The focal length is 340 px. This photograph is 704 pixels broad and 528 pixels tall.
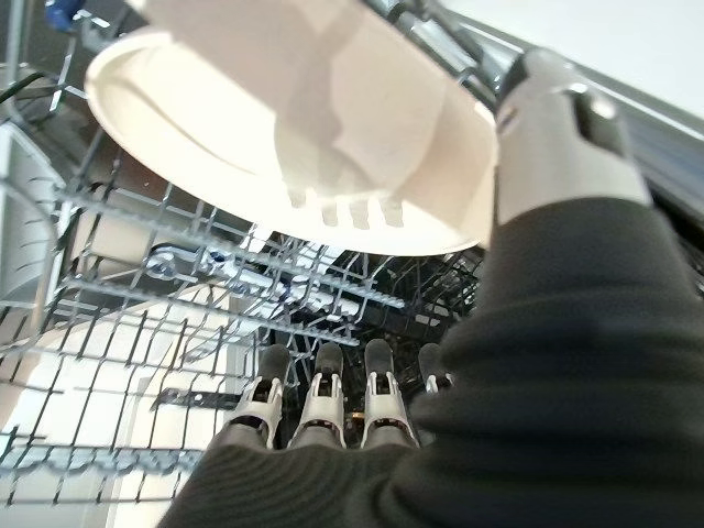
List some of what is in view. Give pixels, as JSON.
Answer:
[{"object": "dishwasher rack", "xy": [165, 286]}, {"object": "cream plate", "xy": [286, 109]}]

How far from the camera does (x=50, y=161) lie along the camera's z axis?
0.658 ft

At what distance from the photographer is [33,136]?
19.7 cm
